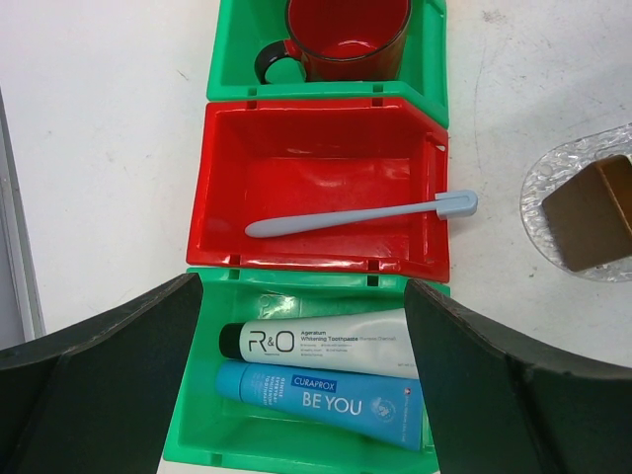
1. Give the straight-line distance between the red cup and the tool tip. (in inches) Format: JSON
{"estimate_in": 10.9}
2. What is the remaining forward travel for the fingers to reach the toothbrush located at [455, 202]? (in inches) Format: JSON
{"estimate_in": 4.3}
